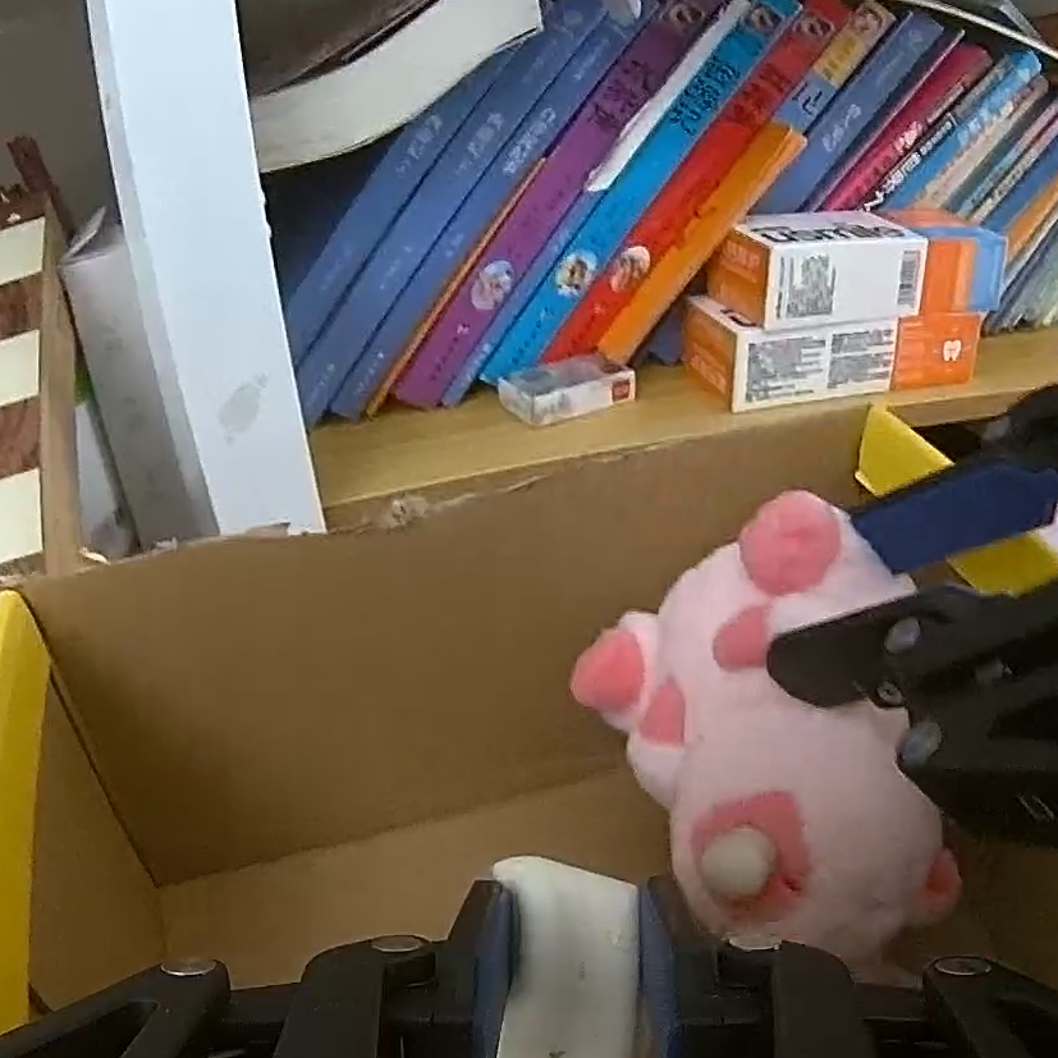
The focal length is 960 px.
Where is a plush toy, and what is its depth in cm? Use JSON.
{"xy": [757, 761], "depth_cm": 19.3}
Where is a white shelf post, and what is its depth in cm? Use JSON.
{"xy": [182, 198], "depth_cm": 25.4}
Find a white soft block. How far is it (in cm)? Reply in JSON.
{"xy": [559, 1004], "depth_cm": 14.3}
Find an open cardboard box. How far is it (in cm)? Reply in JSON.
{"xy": [348, 672], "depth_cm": 24.7}
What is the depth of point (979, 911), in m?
0.256
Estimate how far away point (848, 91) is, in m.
0.391
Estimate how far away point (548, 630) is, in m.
0.262
